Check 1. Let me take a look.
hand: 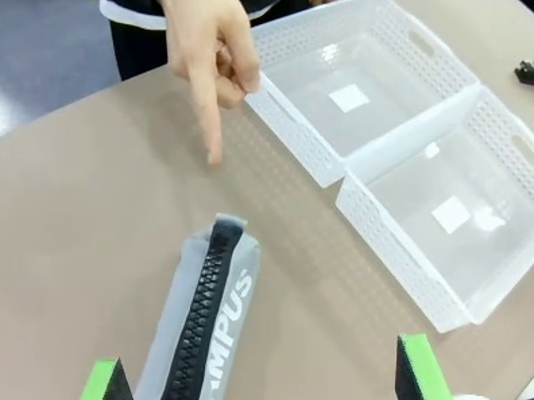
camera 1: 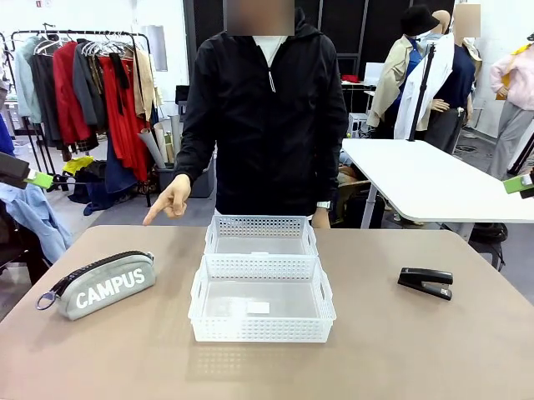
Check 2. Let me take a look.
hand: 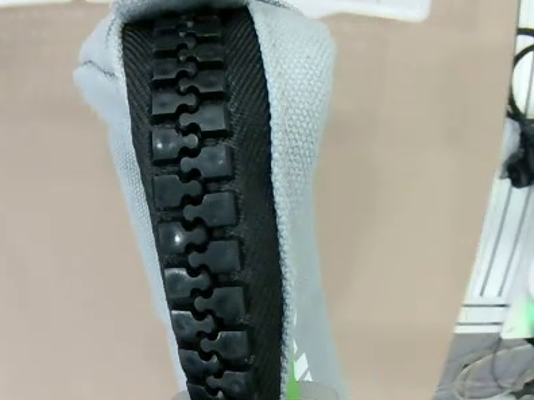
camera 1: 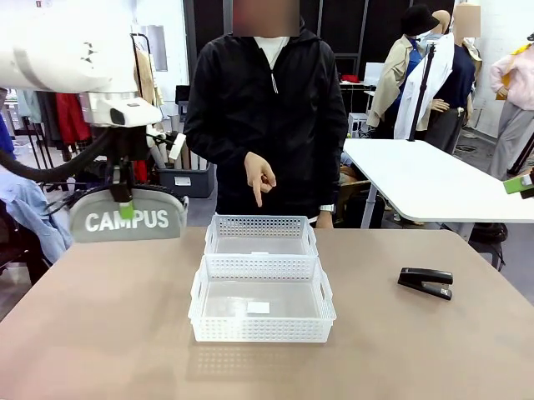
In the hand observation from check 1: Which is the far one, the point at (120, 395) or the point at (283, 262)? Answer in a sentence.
It's the point at (283, 262).
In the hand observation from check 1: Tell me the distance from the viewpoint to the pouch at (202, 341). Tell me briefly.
Depth: 35.9 cm.
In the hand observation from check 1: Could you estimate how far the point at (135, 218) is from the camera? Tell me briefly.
50.9 cm from the camera.
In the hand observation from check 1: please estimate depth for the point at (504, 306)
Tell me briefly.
Estimated at 54.7 cm.
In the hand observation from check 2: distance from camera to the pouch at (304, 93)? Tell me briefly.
Approximately 9.3 cm.
